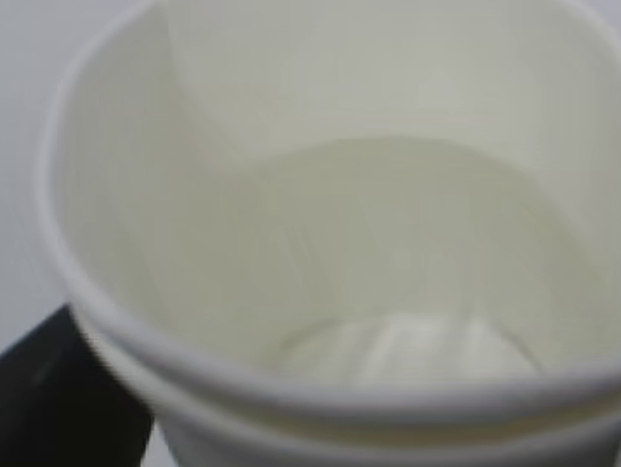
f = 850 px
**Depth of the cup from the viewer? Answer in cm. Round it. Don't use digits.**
sixteen centimetres

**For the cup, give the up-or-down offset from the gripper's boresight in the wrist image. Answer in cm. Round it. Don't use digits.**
down by three centimetres

